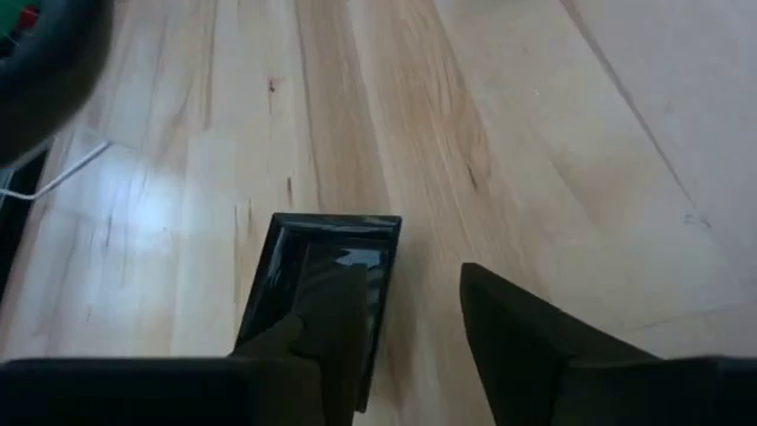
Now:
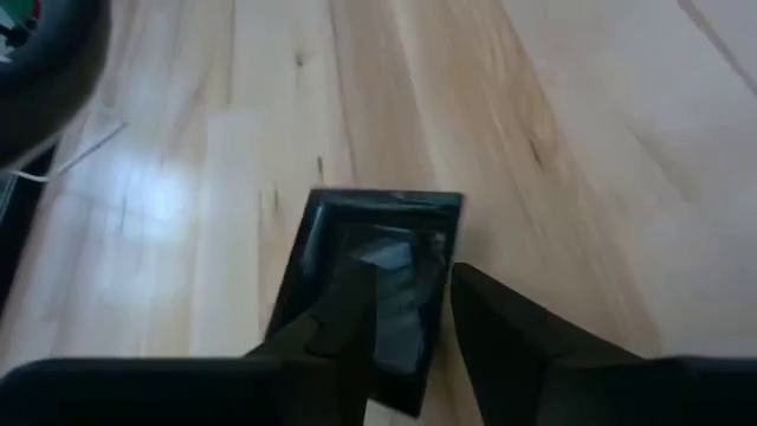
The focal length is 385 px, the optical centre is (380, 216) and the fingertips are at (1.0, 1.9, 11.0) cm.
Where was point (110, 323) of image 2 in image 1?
[97, 332]
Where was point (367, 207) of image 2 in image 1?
[321, 229]
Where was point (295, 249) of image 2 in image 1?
[259, 266]
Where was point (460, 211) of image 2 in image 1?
[400, 232]
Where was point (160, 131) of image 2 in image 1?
[144, 151]
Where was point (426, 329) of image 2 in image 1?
[373, 335]
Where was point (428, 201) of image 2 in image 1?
[373, 223]
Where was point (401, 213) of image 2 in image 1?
[350, 233]
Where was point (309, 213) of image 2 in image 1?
[272, 234]
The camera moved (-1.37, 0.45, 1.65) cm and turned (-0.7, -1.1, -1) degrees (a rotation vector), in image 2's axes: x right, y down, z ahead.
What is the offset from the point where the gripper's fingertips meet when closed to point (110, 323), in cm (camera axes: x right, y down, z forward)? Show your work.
In image 1: (97, 332)
Lens distortion: small
Without the rotation = (97, 332) rotated by (0.7, 1.1, 1) degrees = (107, 321)
Disparity in x = 107 - 110 = -3 px, too small to triangulate
Estimated depth ≈ 21.6 cm
Right of the camera ≈ -15.4 cm
Down from the camera ≈ 6.1 cm
From the fingertips = (right, down, depth) - fingertips = (-15.4, 6.1, 21.6) - (1.0, 1.9, 11.0) = (-16.4, 4.2, 10.6) cm
If I closed now, would that point be between the fingertips? no
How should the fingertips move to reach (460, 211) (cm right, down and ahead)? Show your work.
In image 1: (400, 232)
Lens distortion: small
Without the rotation = (400, 232) rotated by (0.7, 1.1, 1) degrees = (407, 228)
Disparity in x = 407 - 460 = -53 px
Pixels from centre = 407 - 380 = 27 px
Depth = (focal length * move right - pixels from centre * move ahead) / disparity = (385 * (-1.37) - 27 * 1.65) / (-53) = (-527.45 - 44.55) / (-53) = -572 / (-53) = 10.8 cm
Right of the camera = (x - centre x) * depth / focal length = (460 - 380) * 10.8 / 385 = 2.2 cm
Down from the camera = (y - centre y) * depth / focal length = (211 - 216) * 10.8 / 385 = -0.1 cm
From the fingertips = (right, down, depth) - fingertips = (2.2, -0.1, 10.8) - (1.0, 1.9, 11.0) = (1.2, -2.0, -0.2) cm
If I closed now, would that point be between the fingertips? no
